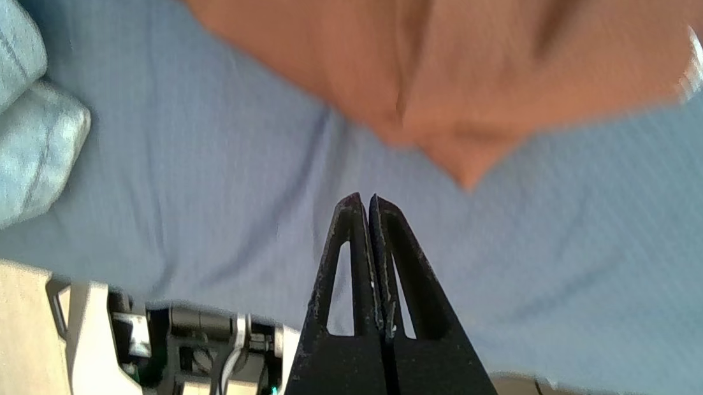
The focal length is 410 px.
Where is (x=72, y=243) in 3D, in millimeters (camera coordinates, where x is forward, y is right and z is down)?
(271, -193, 31)

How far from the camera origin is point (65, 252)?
10.91 inches

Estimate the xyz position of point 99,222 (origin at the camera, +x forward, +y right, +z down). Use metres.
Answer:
(0.262, -0.167, 0.017)

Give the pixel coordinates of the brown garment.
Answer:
[433,61]

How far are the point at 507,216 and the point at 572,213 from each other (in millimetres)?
37

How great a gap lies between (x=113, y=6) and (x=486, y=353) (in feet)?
1.106

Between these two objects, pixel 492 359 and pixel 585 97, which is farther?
pixel 492 359

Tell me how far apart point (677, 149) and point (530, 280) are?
0.360ft

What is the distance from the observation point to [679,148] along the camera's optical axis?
22.4 cm

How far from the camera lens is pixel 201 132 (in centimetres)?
23.5

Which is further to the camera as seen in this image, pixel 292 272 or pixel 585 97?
pixel 292 272

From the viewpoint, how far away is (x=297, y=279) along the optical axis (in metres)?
0.286

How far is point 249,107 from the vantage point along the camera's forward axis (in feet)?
0.745

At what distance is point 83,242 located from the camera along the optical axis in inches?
10.67

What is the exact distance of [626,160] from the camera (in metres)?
0.227

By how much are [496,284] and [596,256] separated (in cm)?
6.2

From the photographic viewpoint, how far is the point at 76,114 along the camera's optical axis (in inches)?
8.72
